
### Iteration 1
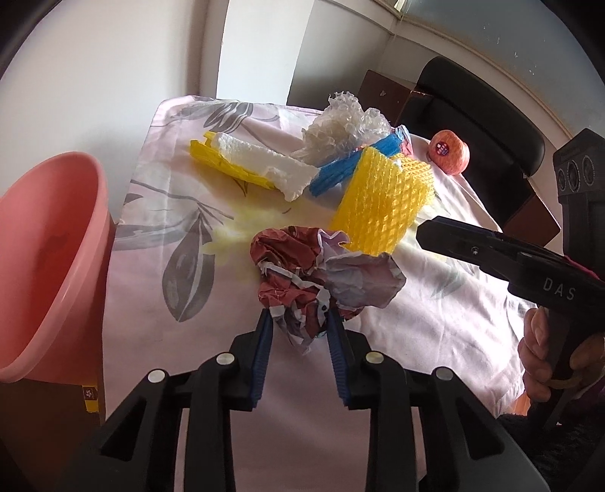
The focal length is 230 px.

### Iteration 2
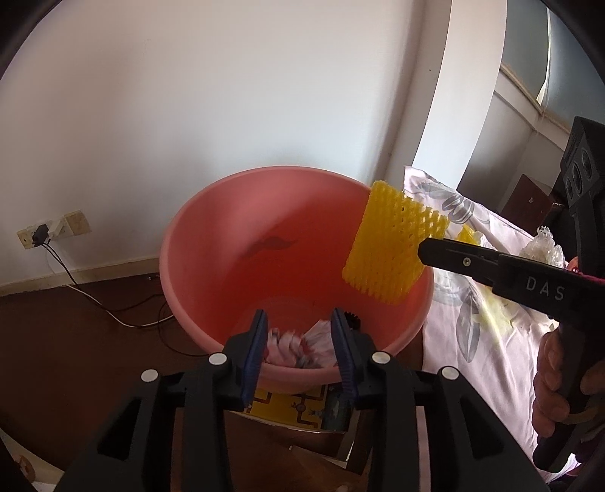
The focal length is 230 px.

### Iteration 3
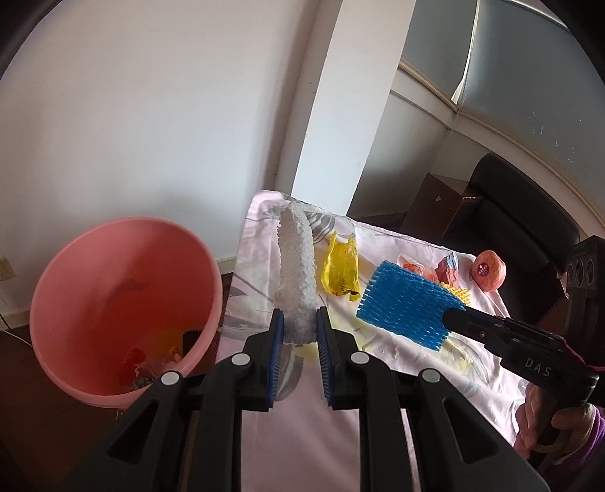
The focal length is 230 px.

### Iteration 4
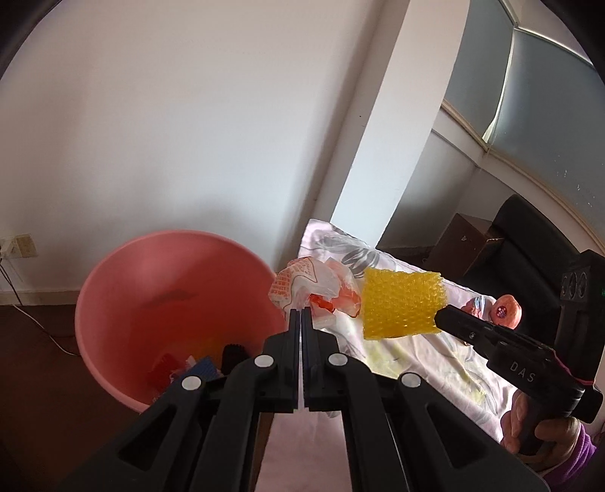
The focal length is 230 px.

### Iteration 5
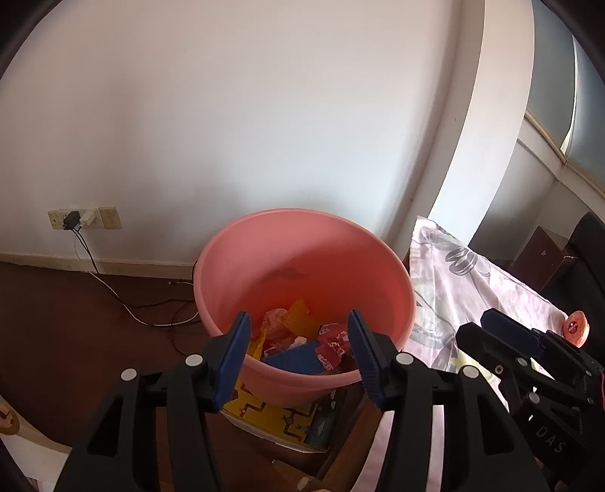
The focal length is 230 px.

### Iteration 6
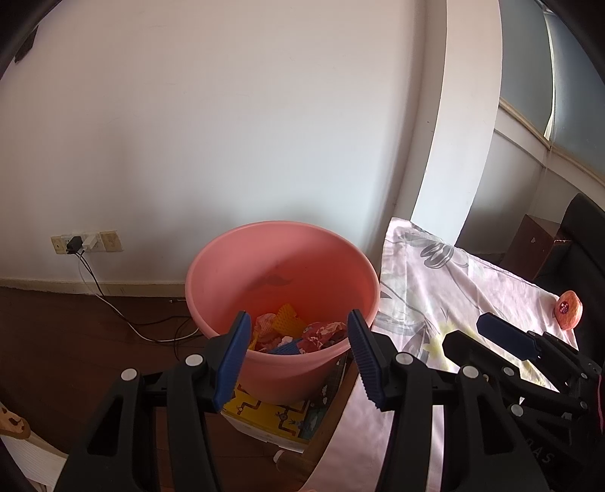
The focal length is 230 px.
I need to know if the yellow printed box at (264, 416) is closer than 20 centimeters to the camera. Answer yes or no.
no
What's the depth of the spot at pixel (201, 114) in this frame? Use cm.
48.8
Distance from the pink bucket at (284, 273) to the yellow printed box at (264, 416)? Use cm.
25.5
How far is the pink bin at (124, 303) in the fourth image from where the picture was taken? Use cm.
23.4
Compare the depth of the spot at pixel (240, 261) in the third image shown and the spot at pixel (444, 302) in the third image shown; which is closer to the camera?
spot at pixel (444, 302) in the third image shown
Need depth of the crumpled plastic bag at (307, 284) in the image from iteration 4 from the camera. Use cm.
14.5
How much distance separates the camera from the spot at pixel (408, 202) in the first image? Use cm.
15.7
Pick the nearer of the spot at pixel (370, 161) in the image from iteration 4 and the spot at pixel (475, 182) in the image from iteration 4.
spot at pixel (370, 161) in the image from iteration 4
